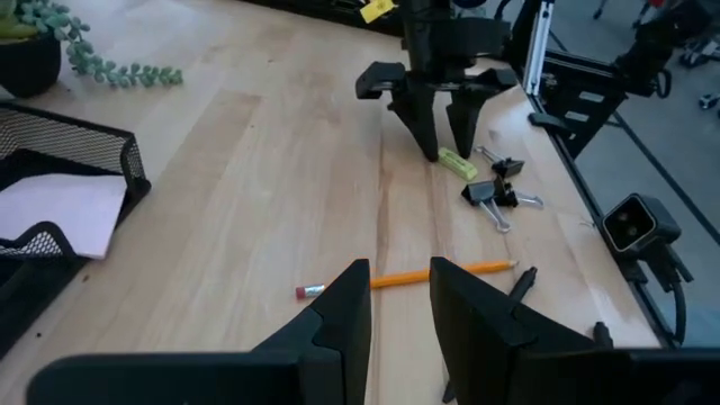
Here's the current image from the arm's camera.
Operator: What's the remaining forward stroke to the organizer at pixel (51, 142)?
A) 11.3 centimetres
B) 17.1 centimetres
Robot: B
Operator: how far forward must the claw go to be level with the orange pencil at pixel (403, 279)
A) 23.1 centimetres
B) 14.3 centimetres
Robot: B
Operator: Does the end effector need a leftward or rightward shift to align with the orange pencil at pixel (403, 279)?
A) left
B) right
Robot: B
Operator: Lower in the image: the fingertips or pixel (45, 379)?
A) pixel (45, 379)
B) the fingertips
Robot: A
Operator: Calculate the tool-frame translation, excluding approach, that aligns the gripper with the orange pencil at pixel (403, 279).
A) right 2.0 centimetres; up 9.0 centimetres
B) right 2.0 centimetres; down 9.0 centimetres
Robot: B
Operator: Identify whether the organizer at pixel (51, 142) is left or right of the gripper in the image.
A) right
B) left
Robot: B
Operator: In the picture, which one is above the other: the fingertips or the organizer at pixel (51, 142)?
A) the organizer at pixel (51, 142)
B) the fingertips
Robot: A
